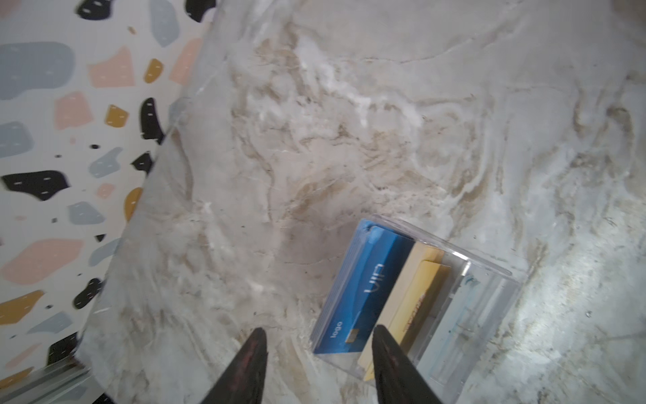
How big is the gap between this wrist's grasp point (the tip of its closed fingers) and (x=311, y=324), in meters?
0.142

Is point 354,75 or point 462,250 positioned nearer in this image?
point 462,250

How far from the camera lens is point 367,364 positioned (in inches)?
5.86

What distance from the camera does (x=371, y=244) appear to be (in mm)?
141

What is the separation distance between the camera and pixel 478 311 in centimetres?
18.3

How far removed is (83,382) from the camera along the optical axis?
344 mm

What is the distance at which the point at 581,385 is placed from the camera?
168 millimetres

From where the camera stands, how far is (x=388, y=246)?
14.7cm

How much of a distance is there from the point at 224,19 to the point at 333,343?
313mm

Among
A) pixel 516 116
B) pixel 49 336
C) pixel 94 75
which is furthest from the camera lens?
pixel 49 336

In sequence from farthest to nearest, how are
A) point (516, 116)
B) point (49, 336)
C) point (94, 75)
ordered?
point (49, 336)
point (94, 75)
point (516, 116)

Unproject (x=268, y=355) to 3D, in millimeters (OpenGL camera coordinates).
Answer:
(-53, -143, -239)

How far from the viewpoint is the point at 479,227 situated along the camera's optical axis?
0.184 m

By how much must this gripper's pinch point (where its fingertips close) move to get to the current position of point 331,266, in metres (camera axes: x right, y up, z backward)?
(0.012, -0.001, -0.123)

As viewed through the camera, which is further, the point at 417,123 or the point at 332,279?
the point at 332,279

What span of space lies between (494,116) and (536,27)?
0.212 ft

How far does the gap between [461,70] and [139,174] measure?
1.215 feet

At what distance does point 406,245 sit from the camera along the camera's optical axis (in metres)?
0.154

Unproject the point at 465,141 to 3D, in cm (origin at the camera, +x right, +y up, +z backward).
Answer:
(12.0, 5.2, -18.5)

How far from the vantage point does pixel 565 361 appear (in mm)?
170

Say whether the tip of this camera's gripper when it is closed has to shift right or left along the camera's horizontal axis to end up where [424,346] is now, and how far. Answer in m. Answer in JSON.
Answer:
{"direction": "right", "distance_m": 0.069}

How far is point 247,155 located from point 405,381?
0.227 m

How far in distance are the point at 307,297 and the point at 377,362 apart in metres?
0.146

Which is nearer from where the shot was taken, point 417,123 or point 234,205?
point 417,123

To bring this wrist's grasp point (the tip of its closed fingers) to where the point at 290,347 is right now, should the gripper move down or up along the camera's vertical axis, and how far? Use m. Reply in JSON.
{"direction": "down", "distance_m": 0.081}

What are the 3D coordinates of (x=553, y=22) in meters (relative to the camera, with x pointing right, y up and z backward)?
(0.173, 0.129, -0.168)

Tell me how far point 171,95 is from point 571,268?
421 millimetres
